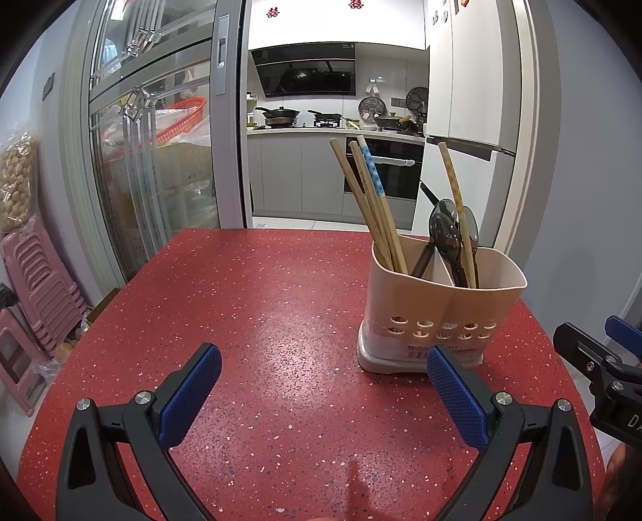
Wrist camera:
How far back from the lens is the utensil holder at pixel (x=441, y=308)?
189 mm
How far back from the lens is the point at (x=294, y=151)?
1777 mm
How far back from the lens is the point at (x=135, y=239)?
727 mm
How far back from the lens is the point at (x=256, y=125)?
2024 mm
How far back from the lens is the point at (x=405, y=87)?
1693 mm
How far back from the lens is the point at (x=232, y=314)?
324 mm
